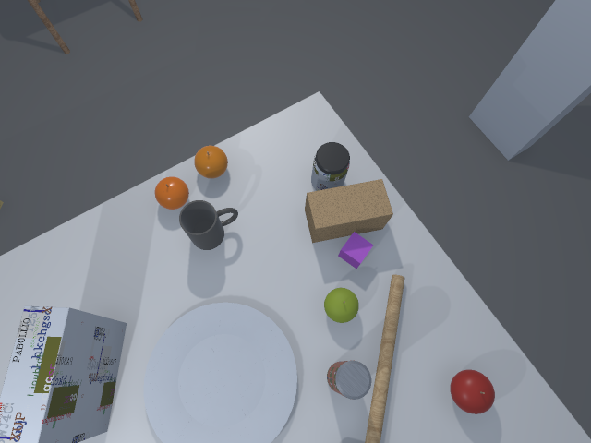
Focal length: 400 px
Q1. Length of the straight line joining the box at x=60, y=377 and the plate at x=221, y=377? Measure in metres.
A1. About 0.260 meters

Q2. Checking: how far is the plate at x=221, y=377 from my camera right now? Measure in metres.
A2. About 0.693 meters

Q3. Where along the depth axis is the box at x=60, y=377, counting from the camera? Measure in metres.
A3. About 0.517 meters

